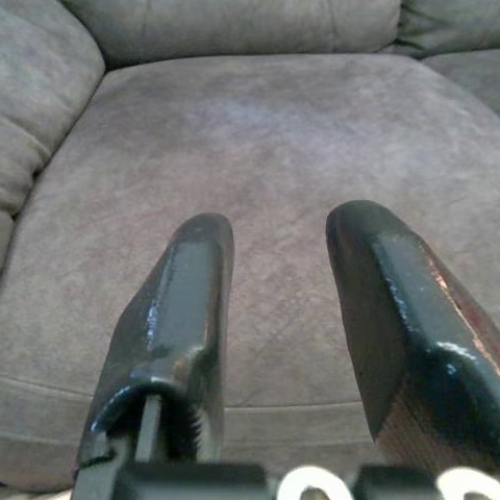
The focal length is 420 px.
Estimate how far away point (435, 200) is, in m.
0.338
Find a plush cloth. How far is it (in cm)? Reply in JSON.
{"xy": [135, 31], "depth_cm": 57.7}
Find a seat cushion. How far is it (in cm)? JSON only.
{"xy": [264, 141], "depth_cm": 38.6}
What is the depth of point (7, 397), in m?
0.276
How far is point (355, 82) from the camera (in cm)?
48.9
